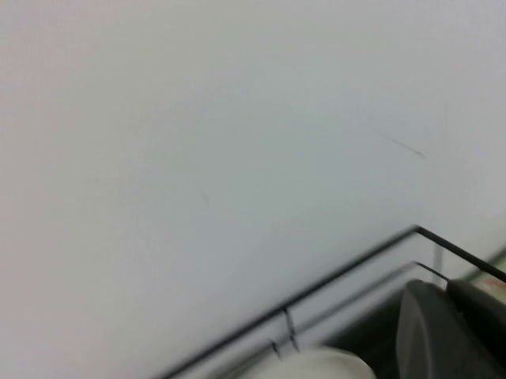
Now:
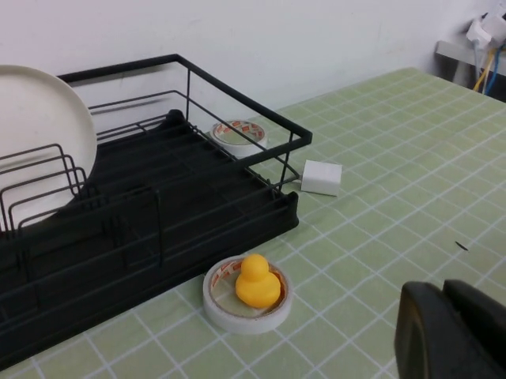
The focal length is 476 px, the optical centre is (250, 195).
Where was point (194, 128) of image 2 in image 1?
hidden
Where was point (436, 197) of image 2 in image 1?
out of view
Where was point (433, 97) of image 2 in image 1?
out of view
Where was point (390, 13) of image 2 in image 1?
out of view
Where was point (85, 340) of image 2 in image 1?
out of view
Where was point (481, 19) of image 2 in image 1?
out of view
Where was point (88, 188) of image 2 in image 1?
out of view
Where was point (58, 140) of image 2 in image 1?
out of view
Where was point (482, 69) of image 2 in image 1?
out of view
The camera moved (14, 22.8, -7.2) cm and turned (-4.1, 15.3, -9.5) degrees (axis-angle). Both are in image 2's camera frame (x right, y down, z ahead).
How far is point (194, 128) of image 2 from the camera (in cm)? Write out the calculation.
Match in image 1: hidden, so can't triangulate
Depth: about 74.0 cm
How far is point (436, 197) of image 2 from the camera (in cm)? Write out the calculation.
Match in image 1: out of view, so can't triangulate
Depth: about 68.7 cm
